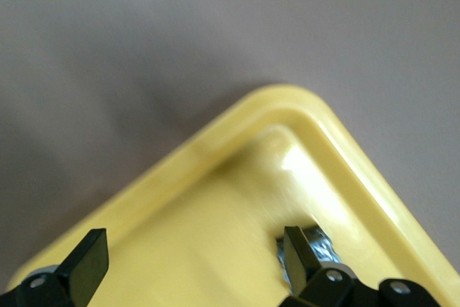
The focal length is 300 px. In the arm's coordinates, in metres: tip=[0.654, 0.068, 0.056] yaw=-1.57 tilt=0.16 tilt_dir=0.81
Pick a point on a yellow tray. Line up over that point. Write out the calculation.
Yellow tray: pixel (199, 200)
Where the gripper would land: (209, 204)
Error right in the picture ~ -0.007 m
Error up in the picture ~ 0.003 m
Picture right, in the arm's axes = (cos(yaw), sin(yaw)) = (cos(-1.57), sin(-1.57)) = (0.001, -1.000)
Picture up, in the arm's axes = (-sin(yaw), cos(yaw)) = (1.000, 0.001)
Move = error right * picture right + error up * picture up = -0.007 * (0.001, -1.000) + 0.003 * (1.000, 0.001) = (0.003, 0.007) m
New position = tip + move = (0.654, 0.068) + (0.003, 0.007) = (0.657, 0.075) m
Length of the move = sqrt(0.003**2 + 0.007**2) = 0.008 m
Lined up already (within 0.02 m)? 0.008 < 0.02, so yes
